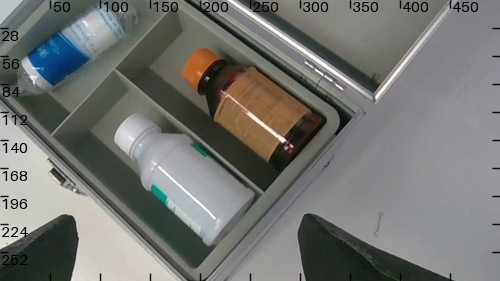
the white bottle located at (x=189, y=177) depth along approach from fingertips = 82 millimetres.
